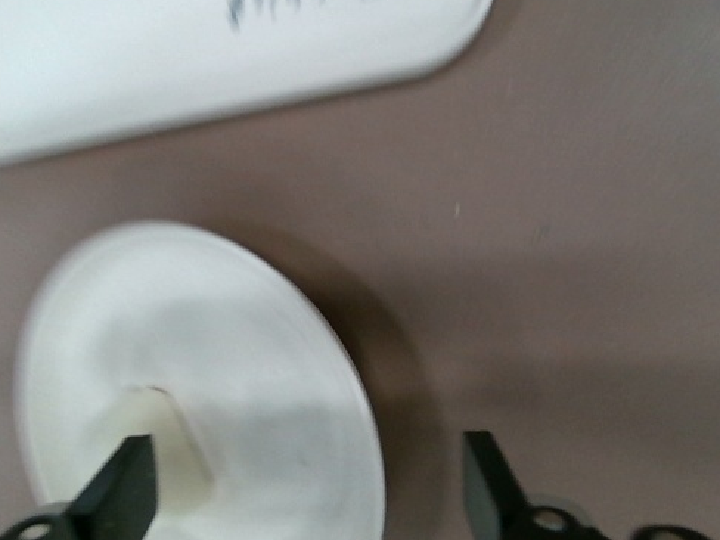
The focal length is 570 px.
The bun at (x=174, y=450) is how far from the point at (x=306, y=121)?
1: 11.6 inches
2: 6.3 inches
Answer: 2
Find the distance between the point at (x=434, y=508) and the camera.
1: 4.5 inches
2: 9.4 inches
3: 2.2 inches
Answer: 2
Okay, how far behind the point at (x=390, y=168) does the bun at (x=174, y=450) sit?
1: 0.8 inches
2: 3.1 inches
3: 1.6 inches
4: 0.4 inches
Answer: 3
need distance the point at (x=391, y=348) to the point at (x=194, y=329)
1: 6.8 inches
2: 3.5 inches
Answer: 2
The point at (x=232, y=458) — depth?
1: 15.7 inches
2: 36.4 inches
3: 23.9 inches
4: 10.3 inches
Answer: 4
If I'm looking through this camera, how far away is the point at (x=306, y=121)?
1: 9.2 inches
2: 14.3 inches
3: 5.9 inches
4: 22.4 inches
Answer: 1
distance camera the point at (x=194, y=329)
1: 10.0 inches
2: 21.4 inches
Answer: 1
